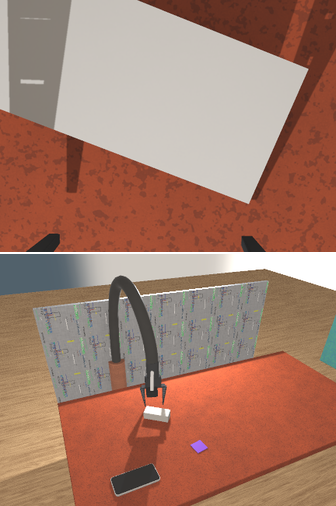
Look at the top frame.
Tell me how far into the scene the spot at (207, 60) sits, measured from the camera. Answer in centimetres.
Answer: 8.2 cm
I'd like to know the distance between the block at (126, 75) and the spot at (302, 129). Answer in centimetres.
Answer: 7.8 cm
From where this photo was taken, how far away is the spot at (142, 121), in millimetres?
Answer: 86 mm
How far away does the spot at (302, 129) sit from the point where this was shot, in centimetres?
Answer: 11.5 cm
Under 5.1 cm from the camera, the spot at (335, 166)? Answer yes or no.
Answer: no
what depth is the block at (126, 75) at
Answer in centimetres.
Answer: 8.4 cm
